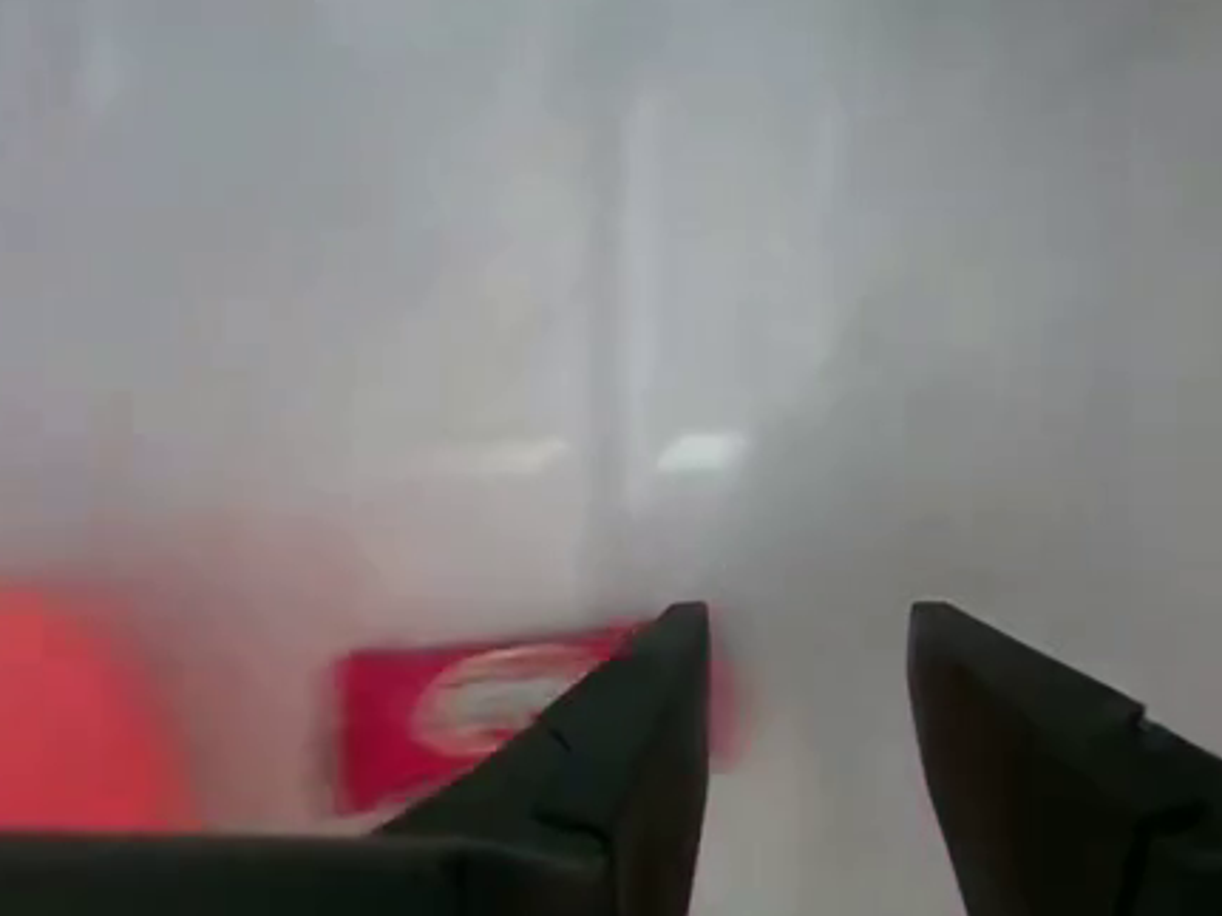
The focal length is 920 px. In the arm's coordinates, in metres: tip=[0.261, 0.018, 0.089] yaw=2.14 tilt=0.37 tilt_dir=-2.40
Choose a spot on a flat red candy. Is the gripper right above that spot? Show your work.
Flat red candy: at (474, 710)
Going straight down, the gripper lands at: (807, 594)
Error right in the picture ≈ -0.073 m
Error up in the picture ≈ -0.025 m
Picture right, in the arm's axes = (cos(yaw), sin(yaw)) = (cos(2.14), sin(2.14)) = (-0.539, 0.842)
Picture up, in the arm's axes = (-sin(yaw), cos(yaw)) = (-0.842, -0.539)
Move = error right · picture right + error up · picture up = -0.073 · (-0.539, 0.842) + (-0.025) · (-0.842, -0.539) = (0.060, -0.048) m
Goal = tip + move = (0.261, 0.018) + (0.060, -0.048) = (0.321, -0.030) m
Length of the move = √(0.060² + (-0.048)²) = 0.077 m
Lined up (within 0.02 m)? 0.077 ≥ 0.02, so no
